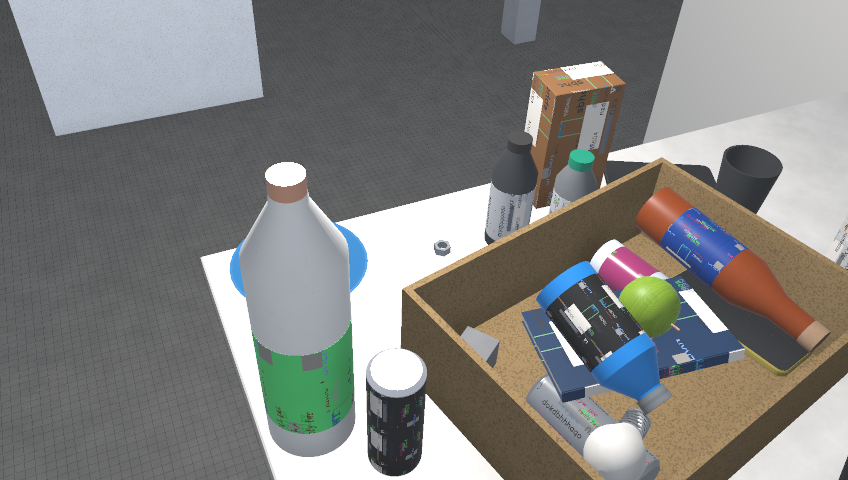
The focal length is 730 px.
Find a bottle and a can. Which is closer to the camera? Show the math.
Bottle: pixel (725, 265), depth ≈ 79.2 cm
Can: pixel (395, 410), depth ≈ 62.8 cm
Compare the depths: 62.8 < 79.2
Answer: can
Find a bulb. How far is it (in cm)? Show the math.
Pixel: (619, 447)
Opposite edges: (586, 440), (644, 446)
Apparent span = √((644 − 586)² + (446 − 440)²) = 58 px
Physical span ≈ 4.8 cm
Distance from the camera = focal length × physical span / apparent span = 730 × 4.8 / 58 = 60.4 cm
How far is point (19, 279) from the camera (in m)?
1.774
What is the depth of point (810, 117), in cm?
122.9
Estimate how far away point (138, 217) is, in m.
1.962
